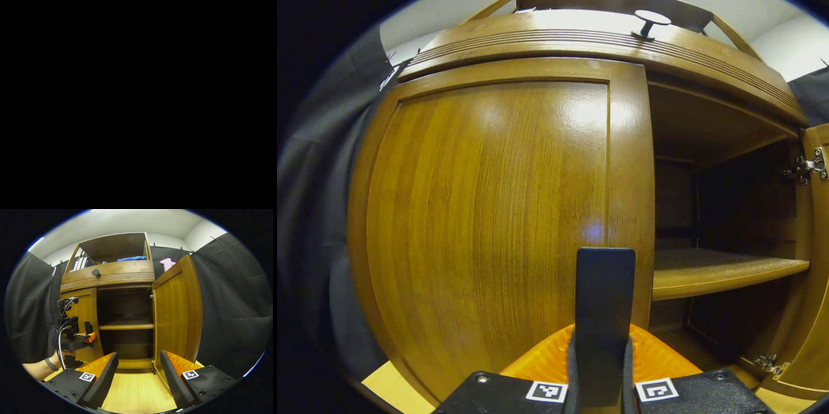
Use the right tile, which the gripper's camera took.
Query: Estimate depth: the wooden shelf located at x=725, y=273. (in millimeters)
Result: 173 millimeters
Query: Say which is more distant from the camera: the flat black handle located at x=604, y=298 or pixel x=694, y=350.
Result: pixel x=694, y=350
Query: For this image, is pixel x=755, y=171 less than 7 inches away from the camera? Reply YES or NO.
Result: NO
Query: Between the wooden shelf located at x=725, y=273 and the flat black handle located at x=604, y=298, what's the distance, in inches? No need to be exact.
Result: 7 inches
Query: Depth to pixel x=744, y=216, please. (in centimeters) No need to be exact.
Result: 29 centimeters
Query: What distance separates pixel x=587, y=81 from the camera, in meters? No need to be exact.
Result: 0.15 meters
